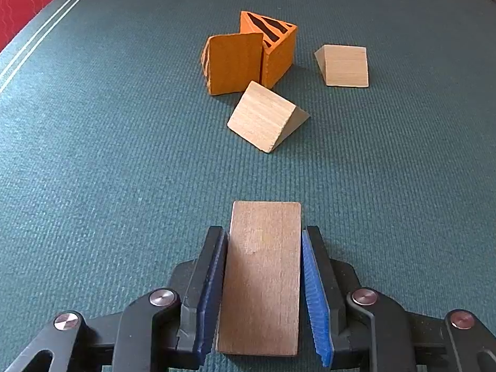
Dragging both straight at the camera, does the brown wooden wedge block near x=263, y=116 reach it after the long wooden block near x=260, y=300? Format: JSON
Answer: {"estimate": "yes"}
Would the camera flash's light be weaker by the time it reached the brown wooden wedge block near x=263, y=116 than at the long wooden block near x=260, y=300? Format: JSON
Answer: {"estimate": "yes"}
